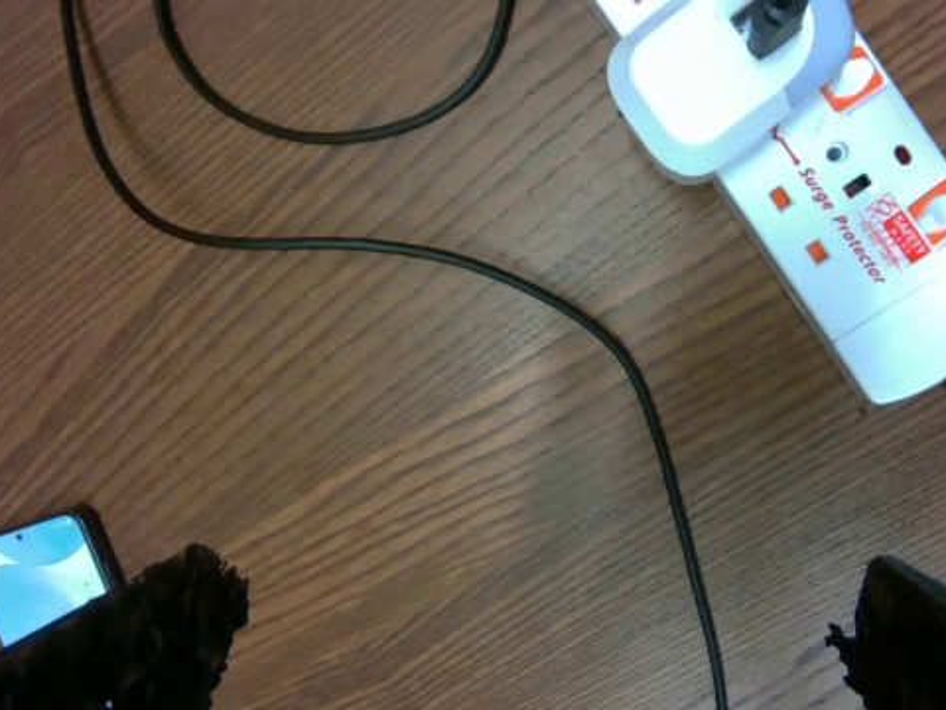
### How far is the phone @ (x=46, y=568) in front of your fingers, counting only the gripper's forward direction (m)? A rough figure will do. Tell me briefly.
The phone @ (x=46, y=568) is 0.16 m ahead.

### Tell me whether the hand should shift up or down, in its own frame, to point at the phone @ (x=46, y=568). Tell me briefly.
Go down.

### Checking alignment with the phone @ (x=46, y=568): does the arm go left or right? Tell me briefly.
Left, judging by the image.

